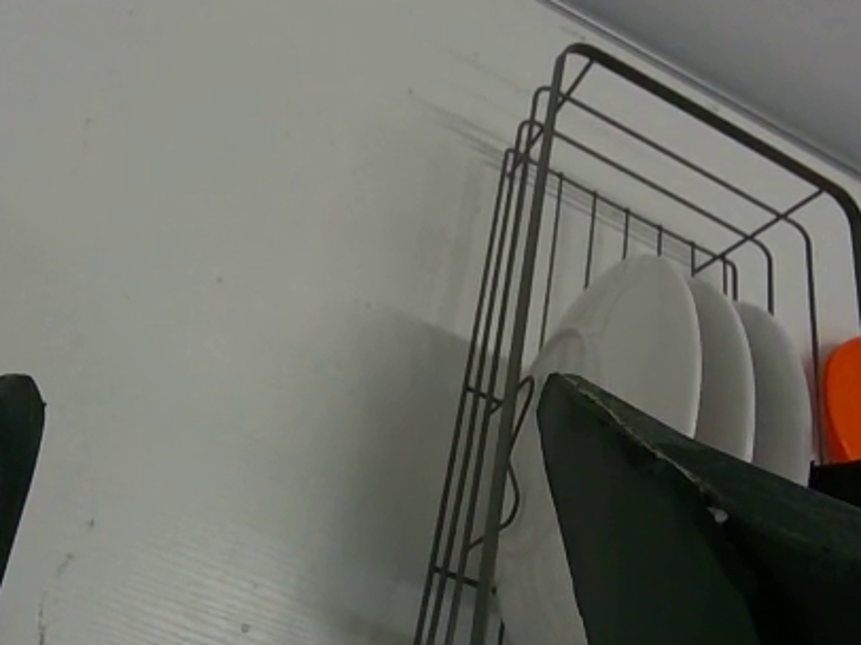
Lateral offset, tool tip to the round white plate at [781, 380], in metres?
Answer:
0.195 m right.
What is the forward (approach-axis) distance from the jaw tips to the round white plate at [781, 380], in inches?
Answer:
About 4.1 in.
